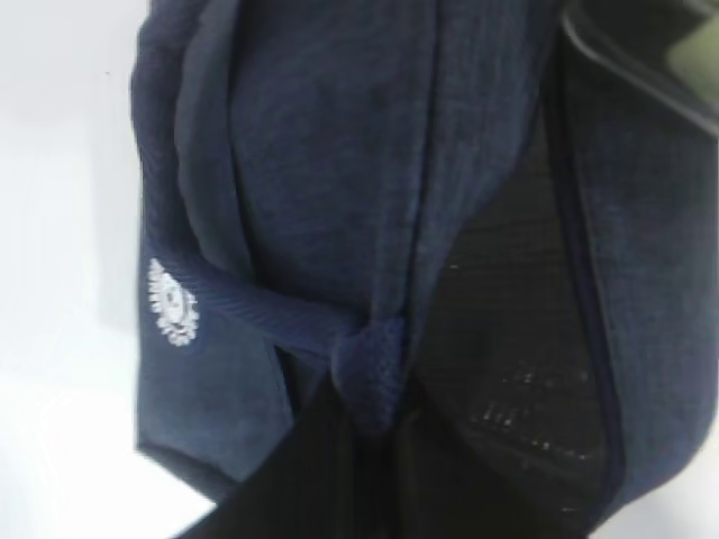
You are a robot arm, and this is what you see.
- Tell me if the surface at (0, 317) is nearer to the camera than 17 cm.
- No
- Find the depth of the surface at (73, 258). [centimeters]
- 32.2 cm.
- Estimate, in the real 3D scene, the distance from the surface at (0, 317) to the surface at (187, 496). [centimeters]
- They're about 14.9 cm apart.
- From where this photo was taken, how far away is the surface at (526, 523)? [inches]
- It's about 2.5 in away.
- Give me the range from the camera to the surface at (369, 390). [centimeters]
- 9.8 cm, roughly.
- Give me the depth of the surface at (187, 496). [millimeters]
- About 321 mm.
